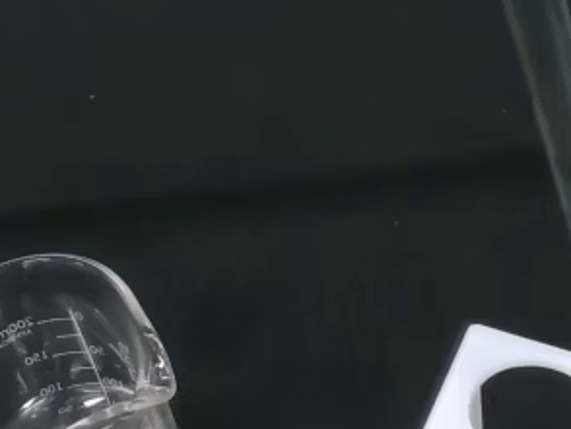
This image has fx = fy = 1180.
what is distance between the surface at [447, 276] and the surface at [86, 226]
(in cm) A rough figure will do.
15
depth of the surface at [307, 30]
(in cm) A rough figure will do.
56
What is the distance between the camera and the surface at [86, 226]? (in cm) A rough figure will do.
49
Camera-to-surface at [447, 276] range? (in cm) A rough figure will do.
45
Estimate how far from the lens the surface at [133, 261] is. (in cm) A rough figure will do.
47
If I'm looking through this camera, how far away is the surface at [276, 185]? (in cm) A rough figure will do.
49
